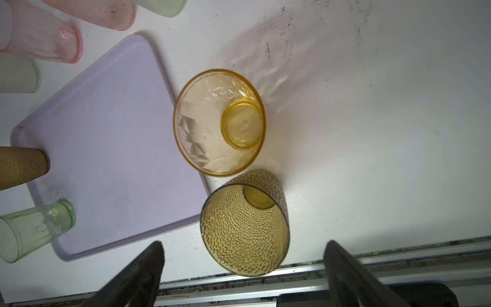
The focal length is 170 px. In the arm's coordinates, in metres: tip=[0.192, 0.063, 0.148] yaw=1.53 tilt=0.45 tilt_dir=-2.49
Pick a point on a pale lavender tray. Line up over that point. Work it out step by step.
Pale lavender tray: at (132, 188)
Going straight down, the gripper lands at: (276, 180)
Offset right in the image: about -0.239 m
Offset up in the image: about -0.030 m
Image right, in the arm's axes = (cos(yaw), sin(yaw)) = (cos(1.53), sin(1.53)) = (0.041, 0.999)
Image up, in the arm's axes = (-sin(yaw), cos(yaw)) = (-0.999, 0.041)
Move = offset right * image right + offset up * image up = -0.239 * (0.041, 0.999) + (-0.030) * (-0.999, 0.041) = (0.020, -0.240) m
Target = tip + move = (0.192, 0.063) + (0.020, -0.240) = (0.212, -0.177) m
Distance to move = sqrt(0.020^2 + (-0.240)^2) = 0.241 m
Lined up to begin with (within 0.02 m)? 0.241 >= 0.02, so no
